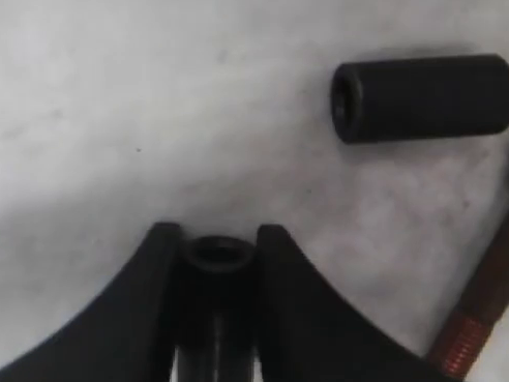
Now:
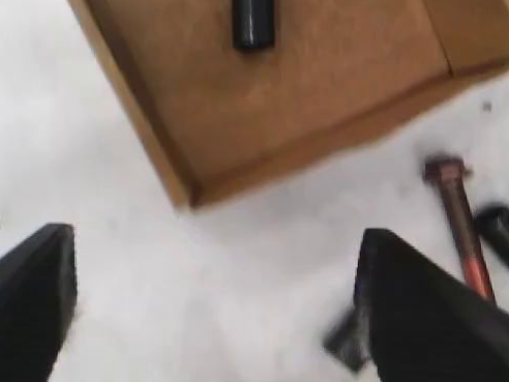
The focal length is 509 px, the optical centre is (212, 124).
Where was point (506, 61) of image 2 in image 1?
out of view
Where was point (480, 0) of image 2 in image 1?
out of view
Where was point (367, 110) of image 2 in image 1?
out of view
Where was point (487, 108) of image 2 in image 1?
out of view
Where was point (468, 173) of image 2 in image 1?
out of view
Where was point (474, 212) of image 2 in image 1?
out of view
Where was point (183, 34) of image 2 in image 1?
out of view
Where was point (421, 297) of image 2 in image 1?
on the gripper
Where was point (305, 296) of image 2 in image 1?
out of view
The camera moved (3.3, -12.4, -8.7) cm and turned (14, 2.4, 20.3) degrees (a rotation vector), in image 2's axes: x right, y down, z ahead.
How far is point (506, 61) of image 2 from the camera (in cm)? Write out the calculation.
Same point in image 1: out of view, so can't triangulate
Depth by eye: about 20.6 cm
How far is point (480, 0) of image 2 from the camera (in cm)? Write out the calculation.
Same point in image 1: out of view, so can't triangulate
Depth by eye: about 20.9 cm
